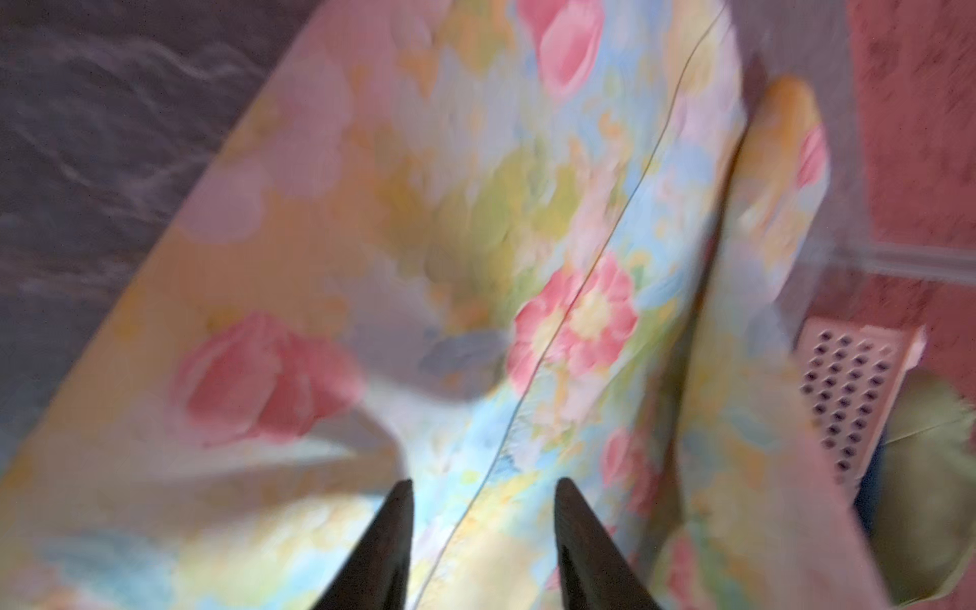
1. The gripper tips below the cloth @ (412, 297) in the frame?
Yes.
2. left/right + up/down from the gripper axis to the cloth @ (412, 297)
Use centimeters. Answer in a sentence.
It's 1.9 centimeters left and 5.0 centimeters up in the gripper's frame.
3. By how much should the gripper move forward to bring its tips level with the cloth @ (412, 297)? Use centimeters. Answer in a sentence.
In the gripper's forward direction, the gap from the tips to the cloth @ (412, 297) measures 1.6 centimeters.
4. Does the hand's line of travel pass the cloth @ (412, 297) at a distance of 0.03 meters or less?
No.
